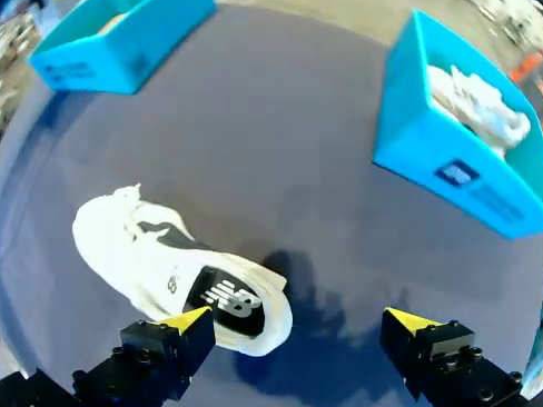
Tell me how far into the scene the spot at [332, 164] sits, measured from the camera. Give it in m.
0.308 metres
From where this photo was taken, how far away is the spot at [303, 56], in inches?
14.3 inches
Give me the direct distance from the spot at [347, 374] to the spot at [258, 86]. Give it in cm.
43.8 centimetres
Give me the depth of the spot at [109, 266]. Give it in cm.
18.0 centimetres
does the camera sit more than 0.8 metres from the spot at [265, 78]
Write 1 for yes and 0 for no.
0
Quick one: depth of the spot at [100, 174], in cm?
29.1 centimetres
